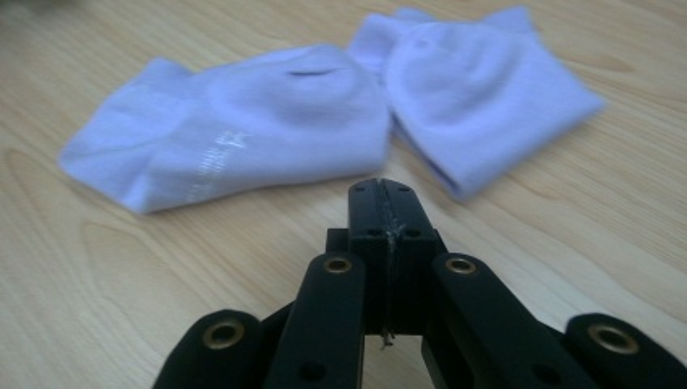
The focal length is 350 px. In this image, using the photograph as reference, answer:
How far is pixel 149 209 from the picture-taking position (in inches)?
5.67

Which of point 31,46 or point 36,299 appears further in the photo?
point 31,46

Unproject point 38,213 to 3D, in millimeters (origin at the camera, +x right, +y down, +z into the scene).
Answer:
(-128, 8, 147)

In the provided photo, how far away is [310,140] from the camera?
146 mm

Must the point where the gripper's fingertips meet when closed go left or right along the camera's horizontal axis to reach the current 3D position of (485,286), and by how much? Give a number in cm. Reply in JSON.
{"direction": "right", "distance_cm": 1.8}

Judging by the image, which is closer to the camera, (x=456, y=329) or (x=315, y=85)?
(x=456, y=329)

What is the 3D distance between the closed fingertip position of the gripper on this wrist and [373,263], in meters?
0.035

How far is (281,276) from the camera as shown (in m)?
0.134

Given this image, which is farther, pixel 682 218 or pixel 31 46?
pixel 31 46

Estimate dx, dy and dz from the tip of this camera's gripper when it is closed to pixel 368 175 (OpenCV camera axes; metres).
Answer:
(0.002, -0.014, 0.041)

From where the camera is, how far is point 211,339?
0.056 meters

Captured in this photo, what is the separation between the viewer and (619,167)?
0.507 ft

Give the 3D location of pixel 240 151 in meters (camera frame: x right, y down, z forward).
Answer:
(-0.042, -0.017, 0.144)

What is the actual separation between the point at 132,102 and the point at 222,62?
49 mm

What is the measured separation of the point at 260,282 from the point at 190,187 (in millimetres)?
49

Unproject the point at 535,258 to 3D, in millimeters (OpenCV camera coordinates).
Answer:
(75, 25, 137)

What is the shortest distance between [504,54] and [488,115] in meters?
0.030

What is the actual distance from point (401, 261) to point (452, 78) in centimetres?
10.4

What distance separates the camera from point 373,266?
0.079 metres

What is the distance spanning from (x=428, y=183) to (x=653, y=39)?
0.158 meters

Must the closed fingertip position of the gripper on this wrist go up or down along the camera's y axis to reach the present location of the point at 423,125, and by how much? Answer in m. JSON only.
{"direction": "up", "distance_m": 0.036}

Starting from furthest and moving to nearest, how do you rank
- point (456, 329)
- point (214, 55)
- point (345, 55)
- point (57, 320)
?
point (214, 55) → point (345, 55) → point (57, 320) → point (456, 329)

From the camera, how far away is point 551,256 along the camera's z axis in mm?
137

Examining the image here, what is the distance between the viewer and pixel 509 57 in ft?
0.510

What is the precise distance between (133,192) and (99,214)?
0.054ft

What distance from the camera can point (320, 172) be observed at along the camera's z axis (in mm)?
145

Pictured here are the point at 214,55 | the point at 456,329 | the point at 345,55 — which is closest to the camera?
the point at 456,329
